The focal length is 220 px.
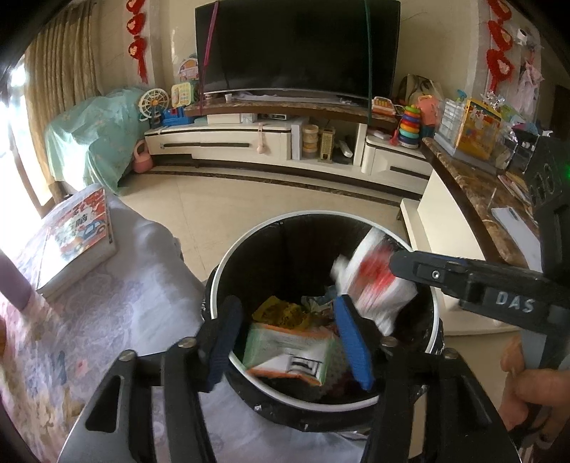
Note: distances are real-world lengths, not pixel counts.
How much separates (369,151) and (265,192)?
59.6 cm

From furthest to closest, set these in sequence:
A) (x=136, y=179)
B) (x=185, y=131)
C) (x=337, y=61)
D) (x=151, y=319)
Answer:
(x=136, y=179) → (x=185, y=131) → (x=337, y=61) → (x=151, y=319)

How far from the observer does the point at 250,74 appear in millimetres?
1012

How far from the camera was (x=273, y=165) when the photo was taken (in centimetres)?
123.4

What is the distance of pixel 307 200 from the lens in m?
1.100

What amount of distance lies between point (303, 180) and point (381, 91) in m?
0.699

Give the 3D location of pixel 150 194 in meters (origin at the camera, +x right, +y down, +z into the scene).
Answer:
(-0.863, -0.320, 1.185)

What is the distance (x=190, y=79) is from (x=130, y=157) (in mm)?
725

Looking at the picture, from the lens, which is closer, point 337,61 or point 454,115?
point 454,115

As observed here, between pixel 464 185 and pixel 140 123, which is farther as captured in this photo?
pixel 140 123

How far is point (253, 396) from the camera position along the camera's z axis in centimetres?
12.1

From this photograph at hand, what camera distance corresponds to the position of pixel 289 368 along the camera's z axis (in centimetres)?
13.2

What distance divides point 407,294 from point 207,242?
87.2 cm

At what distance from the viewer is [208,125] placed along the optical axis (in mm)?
1151

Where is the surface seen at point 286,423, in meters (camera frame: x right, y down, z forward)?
(0.000, 0.117, 0.111)

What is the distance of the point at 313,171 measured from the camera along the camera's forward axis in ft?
3.947

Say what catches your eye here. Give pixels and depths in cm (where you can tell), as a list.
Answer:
- cloth-covered table (106, 310): 17.3 cm
- round black bin (360, 228)
- book (76, 234)

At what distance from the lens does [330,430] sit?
10.2 centimetres
